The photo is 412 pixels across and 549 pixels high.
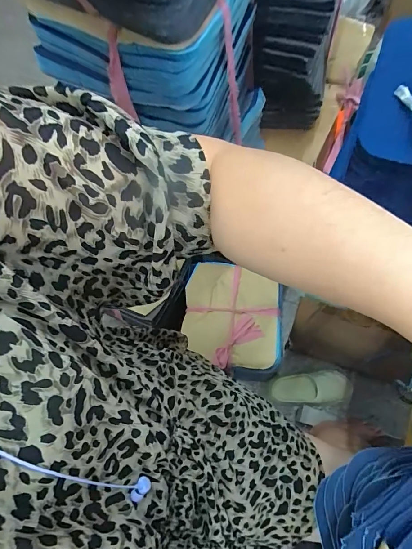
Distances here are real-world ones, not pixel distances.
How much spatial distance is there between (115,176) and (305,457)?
41.1 cm

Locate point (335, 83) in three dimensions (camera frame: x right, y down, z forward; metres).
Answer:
(0.293, -0.417, 0.768)

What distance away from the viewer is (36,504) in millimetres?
208

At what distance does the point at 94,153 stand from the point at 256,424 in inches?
14.65

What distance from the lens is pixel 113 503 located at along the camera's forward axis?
0.867 ft

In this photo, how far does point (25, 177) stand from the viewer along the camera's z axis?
0.206 metres

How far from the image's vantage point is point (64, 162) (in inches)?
8.43

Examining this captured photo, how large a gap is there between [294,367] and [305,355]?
0.050 metres

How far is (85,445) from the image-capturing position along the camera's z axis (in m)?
0.231

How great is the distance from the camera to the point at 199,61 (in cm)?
41.2

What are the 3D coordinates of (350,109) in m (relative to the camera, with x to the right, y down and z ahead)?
(0.298, -0.329, 0.693)

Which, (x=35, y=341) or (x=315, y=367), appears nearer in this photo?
(x=35, y=341)

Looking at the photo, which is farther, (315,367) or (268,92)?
(315,367)

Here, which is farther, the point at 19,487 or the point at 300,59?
the point at 300,59

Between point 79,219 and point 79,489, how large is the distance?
0.202 meters

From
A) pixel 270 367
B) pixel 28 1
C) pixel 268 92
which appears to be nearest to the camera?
pixel 268 92

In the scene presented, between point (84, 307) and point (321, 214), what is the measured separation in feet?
0.733

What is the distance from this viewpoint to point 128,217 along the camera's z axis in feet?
0.772

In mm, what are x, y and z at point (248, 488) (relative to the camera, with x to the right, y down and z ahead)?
(53, 268, 369)

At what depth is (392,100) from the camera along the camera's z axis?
414 mm

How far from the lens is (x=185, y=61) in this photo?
1.325 feet

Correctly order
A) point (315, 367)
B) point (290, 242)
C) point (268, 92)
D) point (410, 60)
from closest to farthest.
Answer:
point (290, 242) → point (410, 60) → point (268, 92) → point (315, 367)

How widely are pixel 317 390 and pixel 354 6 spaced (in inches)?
55.80
